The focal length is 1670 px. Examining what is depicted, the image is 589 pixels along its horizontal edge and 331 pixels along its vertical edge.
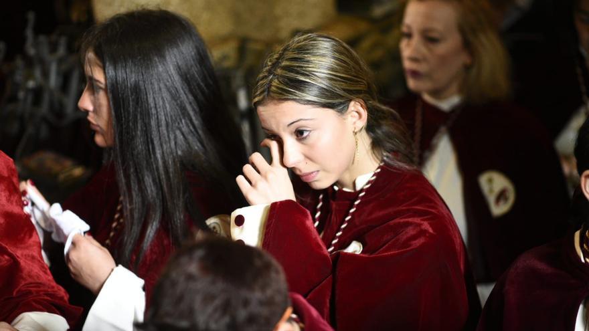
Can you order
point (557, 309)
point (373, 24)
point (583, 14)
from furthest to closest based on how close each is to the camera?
point (373, 24) → point (583, 14) → point (557, 309)

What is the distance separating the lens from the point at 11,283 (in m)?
4.14

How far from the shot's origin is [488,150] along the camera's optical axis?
611 cm

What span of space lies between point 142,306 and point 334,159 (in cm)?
61

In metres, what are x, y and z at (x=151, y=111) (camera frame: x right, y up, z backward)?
(-0.39, 0.15, -4.51)

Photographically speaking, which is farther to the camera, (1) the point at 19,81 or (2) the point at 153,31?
(1) the point at 19,81

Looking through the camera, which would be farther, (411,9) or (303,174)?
(411,9)

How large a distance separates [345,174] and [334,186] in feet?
0.44

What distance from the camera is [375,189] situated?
425 centimetres

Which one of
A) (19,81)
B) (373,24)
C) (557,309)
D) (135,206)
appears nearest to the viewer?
(557,309)

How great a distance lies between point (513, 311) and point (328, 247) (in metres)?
0.69

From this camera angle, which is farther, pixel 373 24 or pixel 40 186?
pixel 373 24

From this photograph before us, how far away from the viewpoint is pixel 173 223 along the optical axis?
446 centimetres

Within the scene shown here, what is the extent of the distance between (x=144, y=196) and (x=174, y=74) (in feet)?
1.13

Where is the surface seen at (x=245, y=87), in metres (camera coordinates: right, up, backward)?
(-0.22, 0.35, -7.54)

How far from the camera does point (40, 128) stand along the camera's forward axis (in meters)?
7.36

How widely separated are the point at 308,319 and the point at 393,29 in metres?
5.38

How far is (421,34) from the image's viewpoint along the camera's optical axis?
250 inches

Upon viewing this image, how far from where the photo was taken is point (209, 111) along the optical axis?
4762 millimetres

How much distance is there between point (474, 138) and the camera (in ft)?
20.3

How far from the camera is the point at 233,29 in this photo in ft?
26.8

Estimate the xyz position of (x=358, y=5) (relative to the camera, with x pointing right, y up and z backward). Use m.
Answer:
(0.35, 0.88, -9.15)

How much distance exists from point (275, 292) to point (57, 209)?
1784mm
